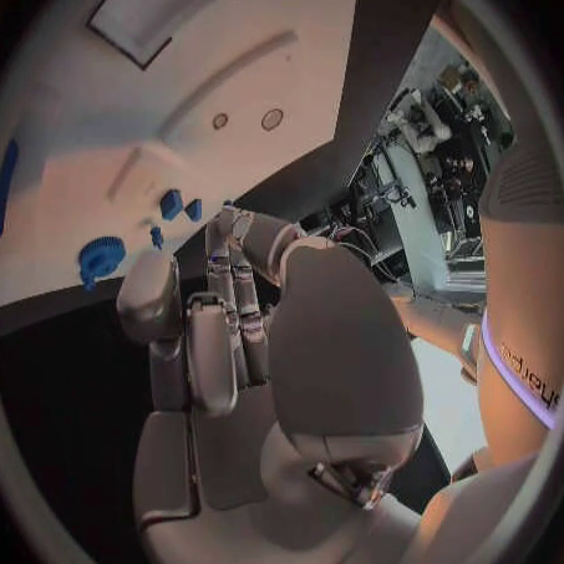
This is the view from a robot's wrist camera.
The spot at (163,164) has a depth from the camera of 11 centimeters.
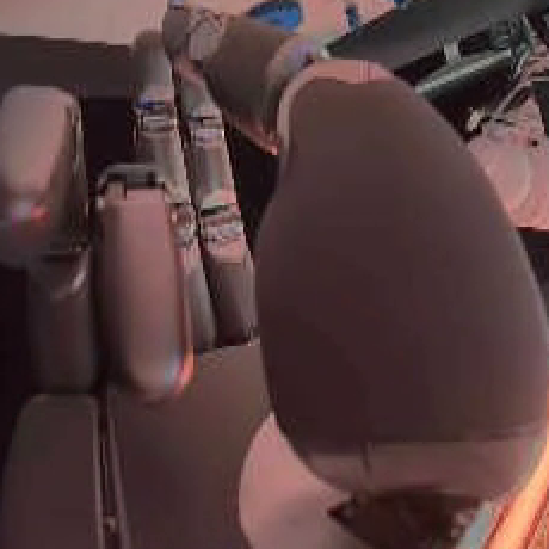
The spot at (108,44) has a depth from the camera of 20 centimeters.
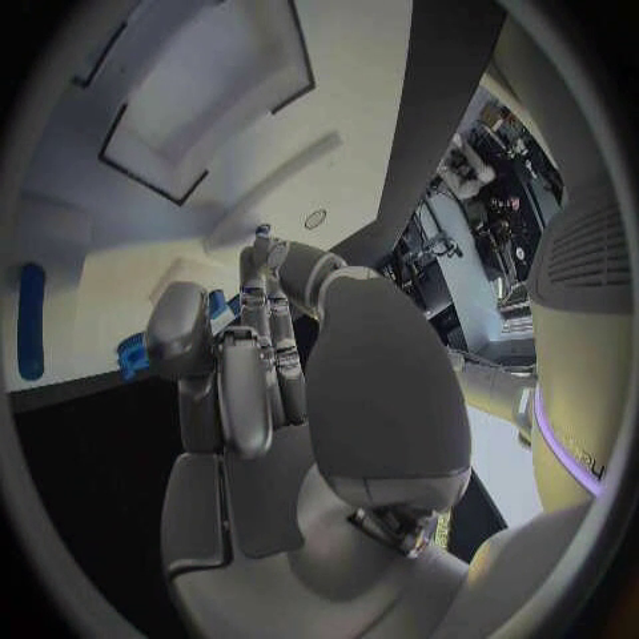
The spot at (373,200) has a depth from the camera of 19 centimeters.
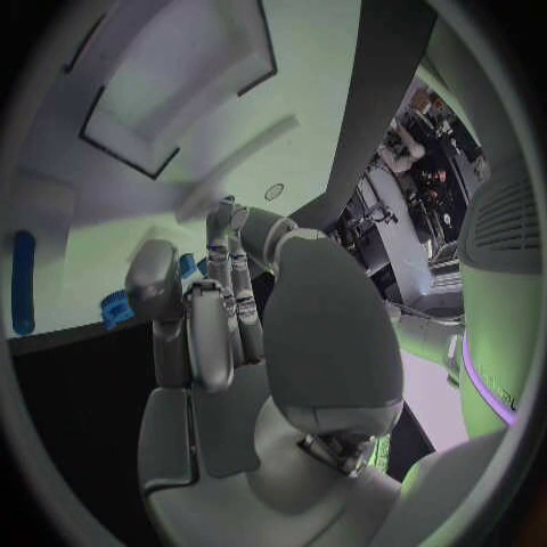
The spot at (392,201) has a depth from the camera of 214 centimeters.
